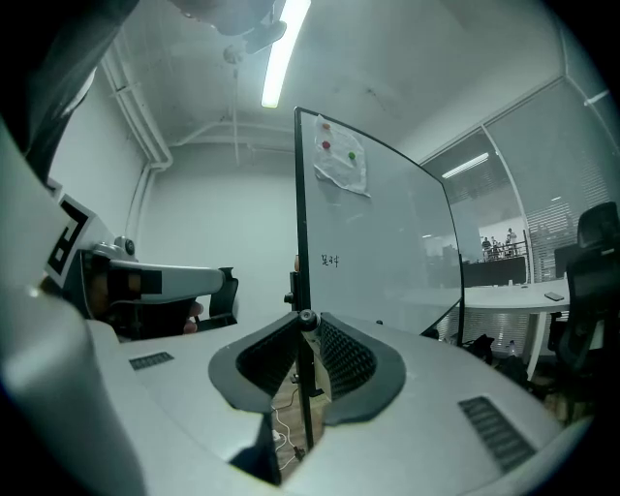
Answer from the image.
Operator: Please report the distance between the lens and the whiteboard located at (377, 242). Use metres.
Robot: 0.43 m
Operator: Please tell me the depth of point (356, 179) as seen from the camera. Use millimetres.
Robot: 436 mm
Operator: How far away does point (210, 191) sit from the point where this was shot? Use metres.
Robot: 2.02 m
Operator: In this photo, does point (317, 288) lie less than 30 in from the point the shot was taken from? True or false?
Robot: true
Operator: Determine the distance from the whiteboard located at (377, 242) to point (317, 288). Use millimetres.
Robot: 241 mm
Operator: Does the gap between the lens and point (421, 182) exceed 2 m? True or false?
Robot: false
